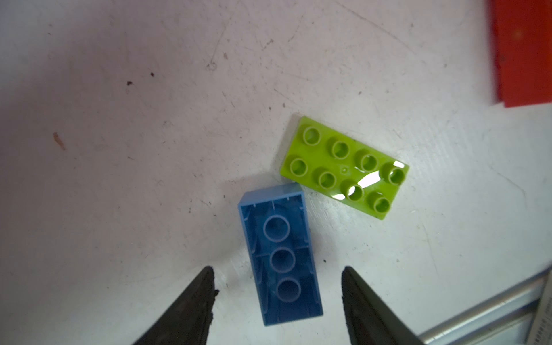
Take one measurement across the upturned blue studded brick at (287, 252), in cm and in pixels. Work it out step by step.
Physical size ≈ 3.1 cm
Endpoints: (250, 260), (311, 248)
Size in pixels = √((311 - 250)² + (260 - 248)²) = 62 px
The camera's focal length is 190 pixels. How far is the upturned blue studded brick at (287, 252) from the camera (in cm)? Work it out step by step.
Distance from the camera = focal length × physical size / size in pixels = 190 × 3.1 / 62 = 9.5 cm
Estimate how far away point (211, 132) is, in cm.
10.9
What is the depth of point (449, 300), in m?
0.127
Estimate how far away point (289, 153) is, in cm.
10.1
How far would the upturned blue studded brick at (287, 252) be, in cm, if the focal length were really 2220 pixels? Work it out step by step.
Distance from the camera = focal length × physical size / size in pixels = 2220 × 3.1 / 62 = 111.0 cm
